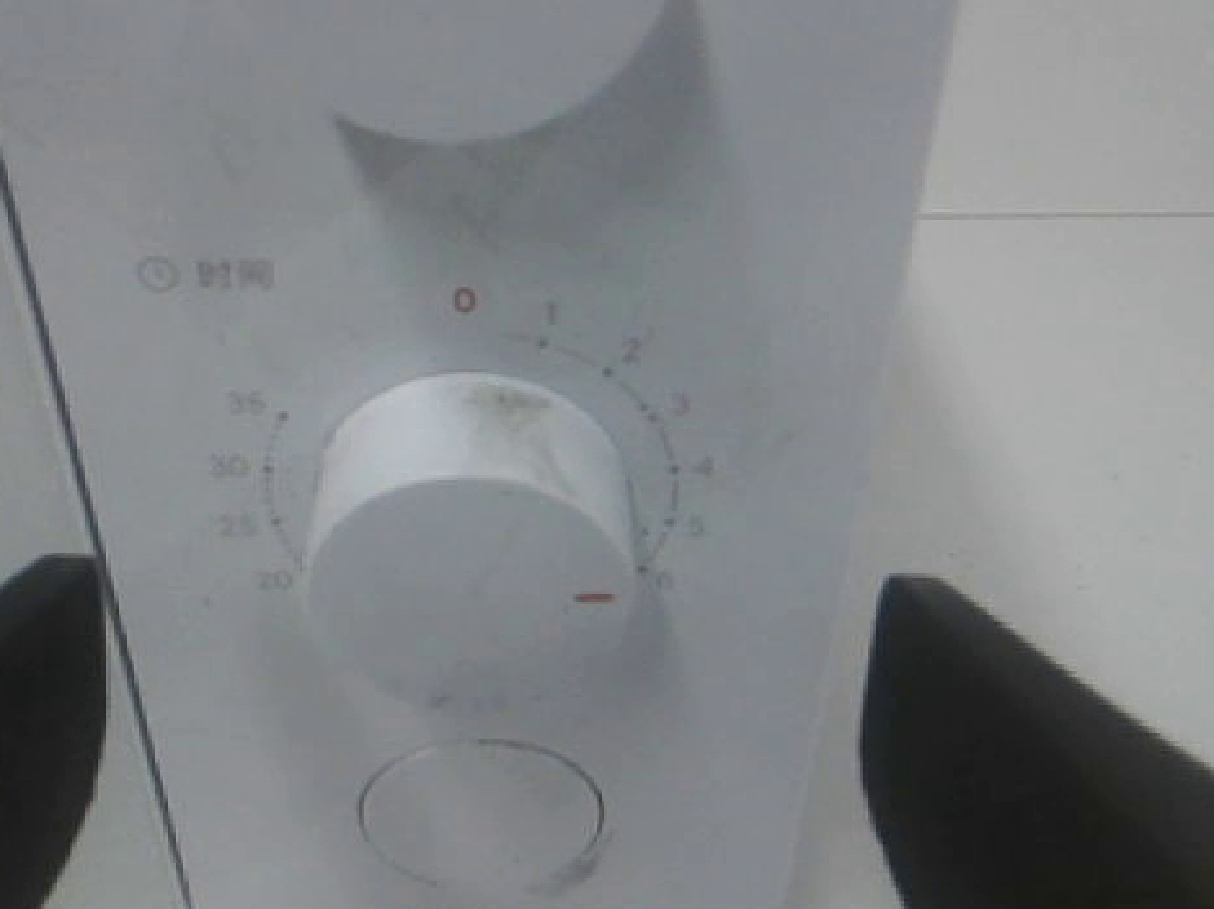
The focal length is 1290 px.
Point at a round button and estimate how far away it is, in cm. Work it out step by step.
Location: (484, 817)
Edges: (362, 817), (603, 817)
Apparent size = 603 - 362 = 241 px
Real size: about 3.5 cm
Distance from the camera = focal length * real size / apparent size = 1290 * 3.5 / 241 = 18.7 cm
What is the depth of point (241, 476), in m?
0.152
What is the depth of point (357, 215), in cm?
13.2
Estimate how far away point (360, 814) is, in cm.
19.0
